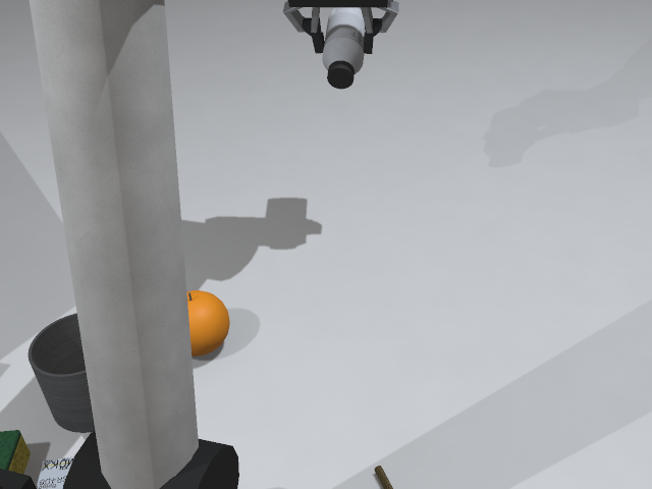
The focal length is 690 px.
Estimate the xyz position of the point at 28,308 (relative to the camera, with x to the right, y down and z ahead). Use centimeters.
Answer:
(-36.5, 7.8, 87.2)

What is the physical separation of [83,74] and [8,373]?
547 mm

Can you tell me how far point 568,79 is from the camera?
1354 millimetres

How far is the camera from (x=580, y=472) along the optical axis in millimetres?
638

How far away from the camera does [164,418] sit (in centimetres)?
43.5

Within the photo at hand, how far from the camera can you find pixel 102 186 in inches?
14.40

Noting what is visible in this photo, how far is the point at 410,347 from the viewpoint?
781 millimetres

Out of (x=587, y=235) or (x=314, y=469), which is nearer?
(x=314, y=469)

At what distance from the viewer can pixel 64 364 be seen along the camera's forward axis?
2.468ft

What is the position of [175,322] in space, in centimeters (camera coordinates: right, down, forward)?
(-9.0, 4.7, 41.9)

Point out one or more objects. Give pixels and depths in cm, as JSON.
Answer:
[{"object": "bottle", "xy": [343, 46], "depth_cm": 77.6}]

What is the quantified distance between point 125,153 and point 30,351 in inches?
16.06

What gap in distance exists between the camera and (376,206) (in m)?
1.02

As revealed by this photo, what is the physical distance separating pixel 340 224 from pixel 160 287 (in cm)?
59.8

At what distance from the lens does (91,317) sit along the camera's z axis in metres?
0.40

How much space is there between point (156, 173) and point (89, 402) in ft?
1.28
